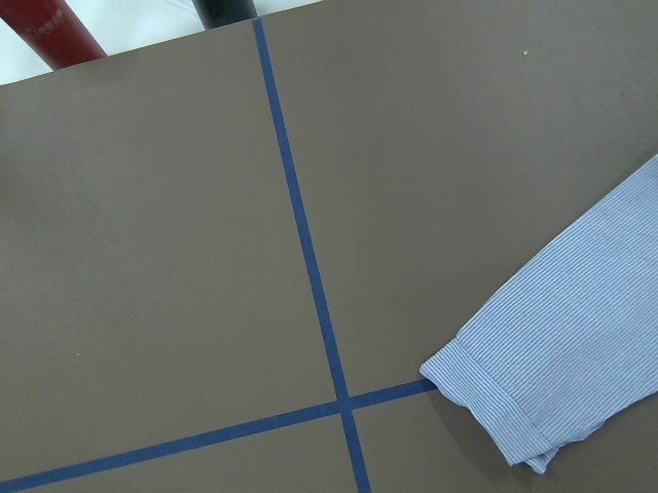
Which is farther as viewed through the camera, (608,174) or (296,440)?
(608,174)

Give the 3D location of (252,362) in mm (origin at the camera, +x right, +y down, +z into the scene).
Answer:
(-66, 96, 408)

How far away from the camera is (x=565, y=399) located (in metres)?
0.37

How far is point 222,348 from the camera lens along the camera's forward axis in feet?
1.36

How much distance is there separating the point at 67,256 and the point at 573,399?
459 mm

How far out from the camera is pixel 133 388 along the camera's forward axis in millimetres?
410

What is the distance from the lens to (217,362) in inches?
16.17

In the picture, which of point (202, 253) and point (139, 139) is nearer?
point (202, 253)

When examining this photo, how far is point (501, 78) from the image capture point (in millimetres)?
464

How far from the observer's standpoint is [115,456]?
0.40 metres

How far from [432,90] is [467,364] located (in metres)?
0.26

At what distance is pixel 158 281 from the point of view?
17.15 inches

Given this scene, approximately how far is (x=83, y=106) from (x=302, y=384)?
1.196 ft

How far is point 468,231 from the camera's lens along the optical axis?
1.391ft

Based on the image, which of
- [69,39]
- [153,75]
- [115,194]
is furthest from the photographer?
[69,39]

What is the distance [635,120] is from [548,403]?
0.27 meters

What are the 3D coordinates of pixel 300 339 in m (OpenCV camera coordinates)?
(-0.025, 0.077, 0.410)

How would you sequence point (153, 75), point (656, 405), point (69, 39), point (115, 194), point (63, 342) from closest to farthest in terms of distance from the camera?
point (656, 405), point (63, 342), point (115, 194), point (153, 75), point (69, 39)

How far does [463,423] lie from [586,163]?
25.6 cm

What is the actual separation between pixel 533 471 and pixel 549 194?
0.761 feet

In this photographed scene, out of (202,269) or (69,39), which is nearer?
(202,269)

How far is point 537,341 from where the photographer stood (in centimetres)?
38.8

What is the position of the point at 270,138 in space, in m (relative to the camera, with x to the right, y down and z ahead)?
(-0.057, -0.109, 0.467)
